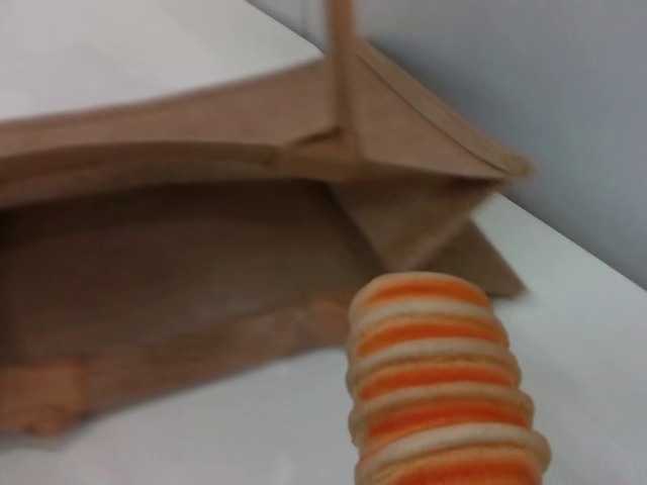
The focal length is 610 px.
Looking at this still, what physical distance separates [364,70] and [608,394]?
0.952 feet

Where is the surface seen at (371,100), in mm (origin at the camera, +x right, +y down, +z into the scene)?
(30, -105, 447)

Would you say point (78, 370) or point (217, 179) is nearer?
point (78, 370)

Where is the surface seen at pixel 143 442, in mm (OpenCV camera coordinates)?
(-92, 98, 305)

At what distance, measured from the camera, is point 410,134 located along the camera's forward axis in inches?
15.85

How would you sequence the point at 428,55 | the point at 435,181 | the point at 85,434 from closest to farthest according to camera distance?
the point at 85,434 → the point at 435,181 → the point at 428,55

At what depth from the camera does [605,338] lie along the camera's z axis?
0.343 metres

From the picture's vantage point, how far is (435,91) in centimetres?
47.0

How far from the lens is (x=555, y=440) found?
0.303m

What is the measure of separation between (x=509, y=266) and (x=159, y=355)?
0.208m

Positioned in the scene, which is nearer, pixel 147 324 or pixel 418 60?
pixel 147 324

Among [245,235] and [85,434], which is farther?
[245,235]

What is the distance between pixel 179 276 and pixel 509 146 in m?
0.244

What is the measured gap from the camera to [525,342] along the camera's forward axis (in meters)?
0.342

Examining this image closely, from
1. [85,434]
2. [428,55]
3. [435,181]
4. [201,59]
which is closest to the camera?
[85,434]

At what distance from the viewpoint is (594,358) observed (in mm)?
334

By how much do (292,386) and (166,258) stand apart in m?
0.121

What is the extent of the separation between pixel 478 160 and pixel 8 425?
0.289 m

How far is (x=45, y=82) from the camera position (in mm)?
528

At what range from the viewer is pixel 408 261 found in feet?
1.185

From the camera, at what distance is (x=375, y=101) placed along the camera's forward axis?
1.463 feet

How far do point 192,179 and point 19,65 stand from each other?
254mm

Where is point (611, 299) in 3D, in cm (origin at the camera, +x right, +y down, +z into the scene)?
(16.5, 3.3, 36.2)
